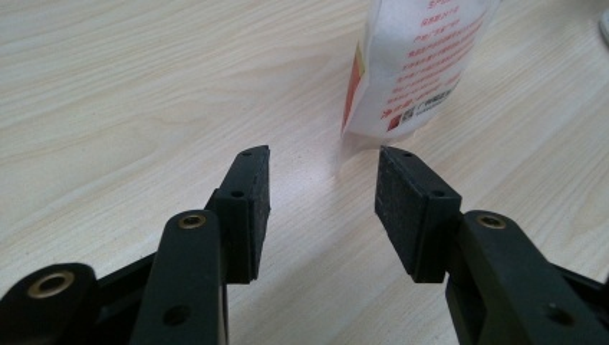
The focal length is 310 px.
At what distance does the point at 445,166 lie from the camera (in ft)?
0.551

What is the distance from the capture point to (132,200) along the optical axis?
146mm

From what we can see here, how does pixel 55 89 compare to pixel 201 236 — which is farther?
pixel 55 89

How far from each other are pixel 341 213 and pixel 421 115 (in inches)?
2.68

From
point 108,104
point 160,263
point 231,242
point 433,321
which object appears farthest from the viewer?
point 108,104

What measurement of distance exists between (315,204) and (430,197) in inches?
3.11

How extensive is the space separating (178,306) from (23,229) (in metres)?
0.132

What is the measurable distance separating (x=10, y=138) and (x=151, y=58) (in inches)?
3.44

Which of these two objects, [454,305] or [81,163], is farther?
[81,163]

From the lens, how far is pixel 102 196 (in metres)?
0.146

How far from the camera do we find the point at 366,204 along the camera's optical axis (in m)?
0.152

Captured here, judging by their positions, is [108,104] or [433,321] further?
[108,104]

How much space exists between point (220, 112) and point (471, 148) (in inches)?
5.69

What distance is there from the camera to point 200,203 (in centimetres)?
14.7

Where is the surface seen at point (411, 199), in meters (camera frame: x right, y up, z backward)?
(0.029, -0.007, -0.083)

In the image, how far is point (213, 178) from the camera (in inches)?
6.11

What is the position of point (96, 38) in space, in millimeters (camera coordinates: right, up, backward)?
(-140, 91, -208)

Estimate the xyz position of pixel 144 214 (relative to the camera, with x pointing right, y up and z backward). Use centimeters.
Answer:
(-7.4, -1.9, -14.3)

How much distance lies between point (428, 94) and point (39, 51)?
23.7 cm

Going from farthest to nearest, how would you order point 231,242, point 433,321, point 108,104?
point 108,104, point 433,321, point 231,242

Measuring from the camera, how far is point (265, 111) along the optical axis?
0.597 ft

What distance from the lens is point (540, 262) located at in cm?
6.0

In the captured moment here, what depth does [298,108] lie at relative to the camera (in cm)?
18.5
